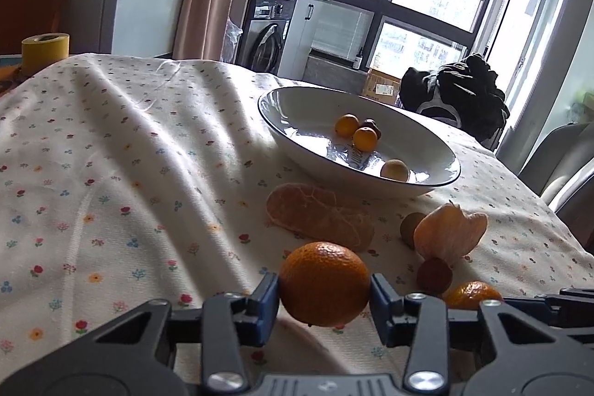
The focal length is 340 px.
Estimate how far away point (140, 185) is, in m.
0.22
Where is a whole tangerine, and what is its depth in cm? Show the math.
Location: (324, 283)
Endpoints: (324, 242), (324, 327)
Span in the image = 327 - 242 = 85 px
Actual span ≈ 3.5 cm
Depth = focal length · actual span / span in the image = 340 · 3.5 / 85 = 14.0 cm
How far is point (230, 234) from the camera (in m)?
0.21
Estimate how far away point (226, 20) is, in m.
1.19
